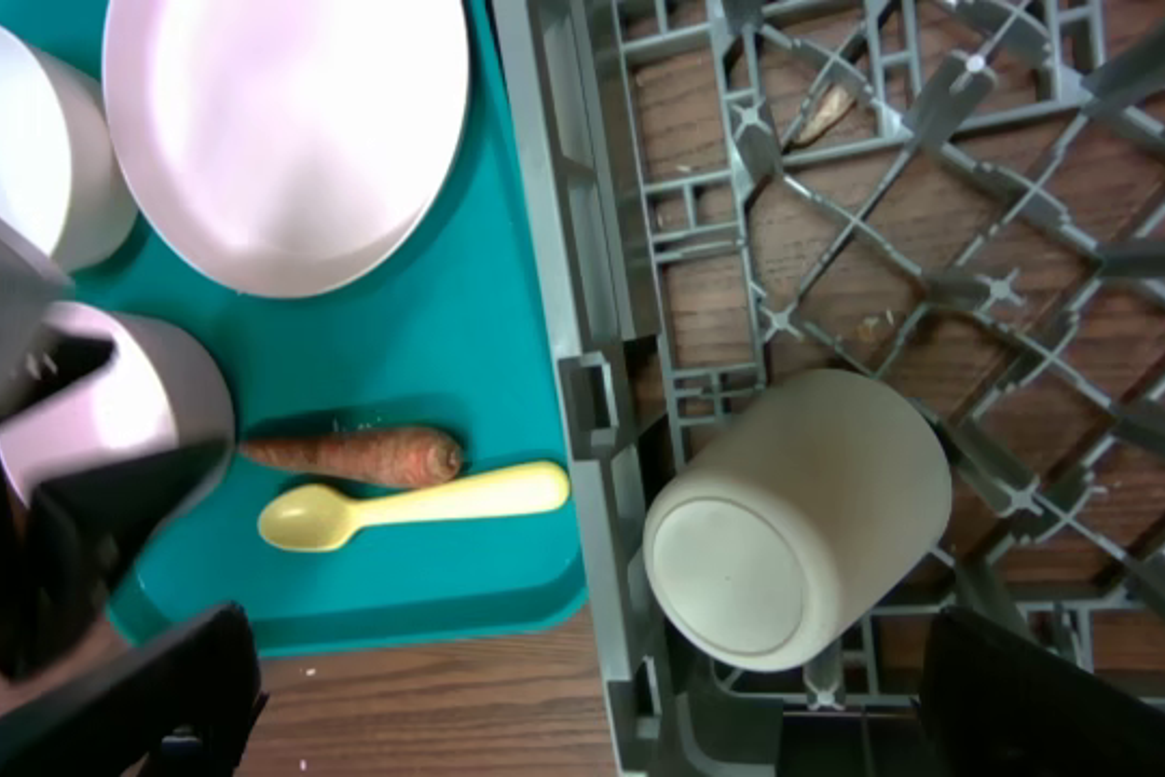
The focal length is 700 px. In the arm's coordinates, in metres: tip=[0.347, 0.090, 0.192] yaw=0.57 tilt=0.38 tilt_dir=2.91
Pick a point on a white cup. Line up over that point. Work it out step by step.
White cup: pixel (797, 519)
Spot straight below the gripper: (688, 461)
Error right in the image ≈ 0.028 m
Error up in the image ≈ -0.008 m
Image right, in the arm's axes = (cos(yaw), sin(yaw)) = (cos(0.57), sin(0.57)) = (0.842, 0.540)
Image up, in the arm's axes = (-sin(yaw), cos(yaw)) = (-0.540, 0.842)
Move = error right · image right + error up · image up = 0.028 · (0.842, 0.540) + (-0.008) · (-0.540, 0.842) = (0.028, 0.008) m
Target = tip + move = (0.347, 0.090) + (0.028, 0.008) = (0.375, 0.098) m
Length of the move = √(0.028² + 0.008²) = 0.029 m
Lined up before the move (within 0.02 m)? 0.029 ≥ 0.02, so no
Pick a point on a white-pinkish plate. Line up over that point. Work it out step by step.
White-pinkish plate: pixel (288, 100)
Spot straight below the gripper: (688, 461)
Error right in the image ≈ -0.199 m
Error up in the image ≈ 0.127 m
Image right, in the arm's axes = (cos(yaw), sin(yaw)) = (cos(0.57), sin(0.57)) = (0.842, 0.540)
Image up, in the arm's axes = (-sin(yaw), cos(yaw)) = (-0.540, 0.842)
Move = error right · image right + error up · image up = -0.199 · (0.842, 0.540) + 0.127 · (-0.540, 0.842) = (-0.236, -0.001) m
Target = tip + move = (0.347, 0.090) + (-0.236, -0.001) = (0.111, 0.089) m
Length of the move = √((-0.236)² + (-0.001)²) = 0.236 m
Lined up before the move (within 0.02 m)? 0.236 ≥ 0.02, so no
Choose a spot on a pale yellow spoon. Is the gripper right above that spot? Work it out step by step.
Pale yellow spoon: pixel (313, 516)
Spot straight below the gripper: (688, 461)
Error right in the image ≈ -0.189 m
Error up in the image ≈ -0.065 m
Image right, in the arm's axes = (cos(yaw), sin(yaw)) = (cos(0.57), sin(0.57)) = (0.842, 0.540)
Image up, in the arm's axes = (-sin(yaw), cos(yaw)) = (-0.540, 0.842)
Move = error right · image right + error up · image up = -0.189 · (0.842, 0.540) + (-0.065) · (-0.540, 0.842) = (-0.124, -0.157) m
Target = tip + move = (0.347, 0.090) + (-0.124, -0.157) = (0.223, -0.067) m
Length of the move = √((-0.124)² + (-0.157)²) = 0.200 m
Lined up (within 0.02 m)? 0.200 ≥ 0.02, so no
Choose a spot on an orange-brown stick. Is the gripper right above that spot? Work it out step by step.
Orange-brown stick: pixel (408, 456)
Spot straight below the gripper: (688, 461)
Error right in the image ≈ -0.128 m
Error up in the image ≈ -0.027 m
Image right, in the arm's axes = (cos(yaw), sin(yaw)) = (cos(0.57), sin(0.57)) = (0.842, 0.540)
Image up, in the arm's axes = (-sin(yaw), cos(yaw)) = (-0.540, 0.842)
Move = error right · image right + error up · image up = -0.128 · (0.842, 0.540) + (-0.027) · (-0.540, 0.842) = (-0.093, -0.092) m
Target = tip + move = (0.347, 0.090) + (-0.093, -0.092) = (0.254, -0.002) m
Length of the move = √((-0.093)² + (-0.092)²) = 0.131 m
Lined up (within 0.02 m)? 0.131 ≥ 0.02, so no
